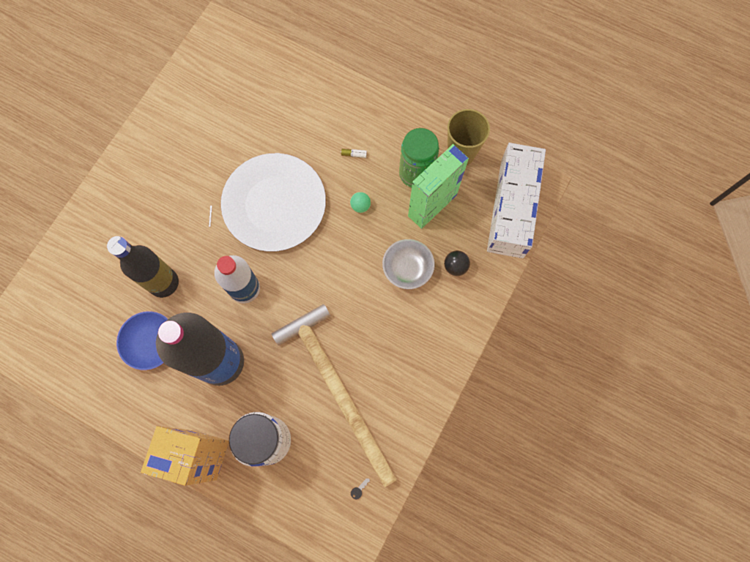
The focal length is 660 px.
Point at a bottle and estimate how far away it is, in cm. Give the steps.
Location: (199, 349)
Edge pixels: (189, 375), (211, 324)
Span in the image = √((211 − 189)² + (375 − 324)²) = 56 px
Actual span ≈ 8.2 cm
Depth = focal length × actual span ÷ span in the image = 660 × 8.2 ÷ 56 = 96.6 cm
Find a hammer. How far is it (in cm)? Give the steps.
Location: (335, 386)
Edge pixels: (297, 318), (390, 483)
Span in the image = √((390 − 297)² + (483 − 318)²) = 189 px
Actual span ≈ 33.4 cm
Depth = focal length × actual span ÷ span in the image = 660 × 33.4 ÷ 189 = 116.6 cm
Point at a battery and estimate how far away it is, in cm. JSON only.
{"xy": [354, 153], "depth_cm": 130.4}
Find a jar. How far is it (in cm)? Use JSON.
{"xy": [417, 154], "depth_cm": 117.6}
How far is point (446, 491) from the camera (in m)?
1.80
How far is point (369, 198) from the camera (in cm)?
126.4
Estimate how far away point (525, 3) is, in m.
2.19
